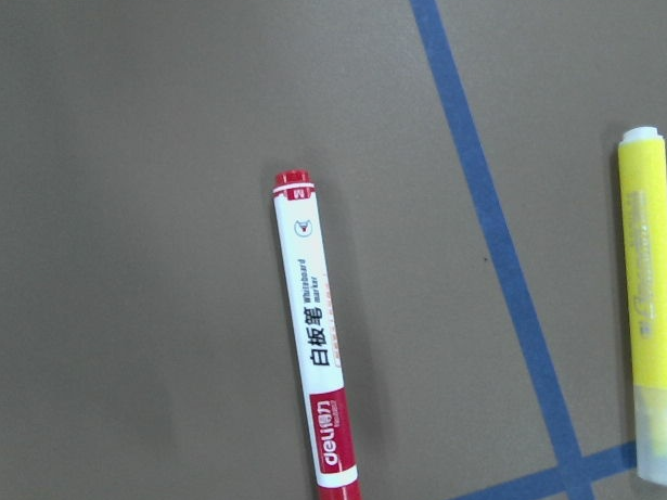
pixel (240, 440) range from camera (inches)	7.4
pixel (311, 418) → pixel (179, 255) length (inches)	3.1
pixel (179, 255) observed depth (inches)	7.5
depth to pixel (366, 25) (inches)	7.9
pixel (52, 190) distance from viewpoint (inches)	7.5
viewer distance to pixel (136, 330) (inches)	7.4
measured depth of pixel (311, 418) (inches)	7.1
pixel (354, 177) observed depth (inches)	7.7
